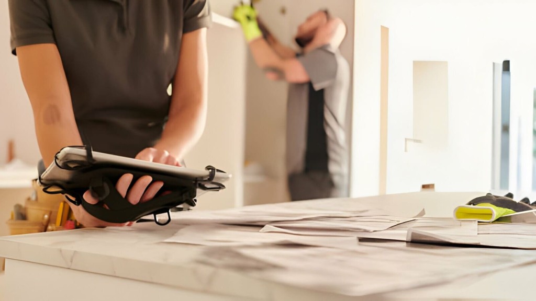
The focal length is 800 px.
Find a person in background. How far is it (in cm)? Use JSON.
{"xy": [308, 99], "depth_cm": 327.7}
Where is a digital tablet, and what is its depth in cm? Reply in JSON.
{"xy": [116, 161], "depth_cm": 130.9}
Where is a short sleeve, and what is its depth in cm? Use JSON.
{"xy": [320, 67], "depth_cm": 335.1}
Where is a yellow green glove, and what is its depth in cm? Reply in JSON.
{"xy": [247, 21], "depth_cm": 324.7}
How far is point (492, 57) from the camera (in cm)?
312.6
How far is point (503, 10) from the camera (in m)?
3.131
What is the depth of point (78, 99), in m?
1.958
